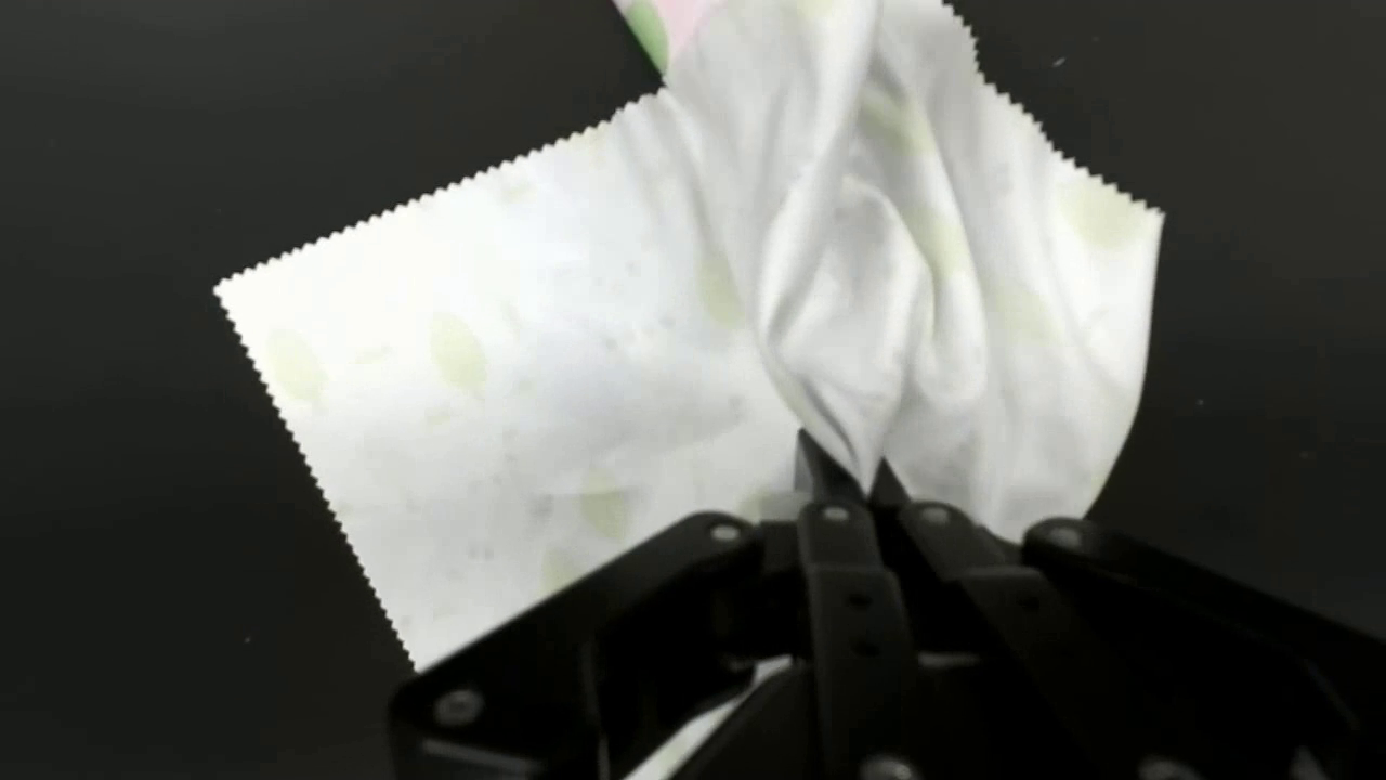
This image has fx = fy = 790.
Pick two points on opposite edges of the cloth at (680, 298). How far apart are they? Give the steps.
Real span ≈ 20.5 cm
Opposite edges: (267, 388), (1131, 200)
Apparent span = sqrt((1131 - 267)^2 + (388 - 200)^2) = 884 px
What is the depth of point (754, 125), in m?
0.162
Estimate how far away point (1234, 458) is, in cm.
19.2
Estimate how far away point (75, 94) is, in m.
0.178
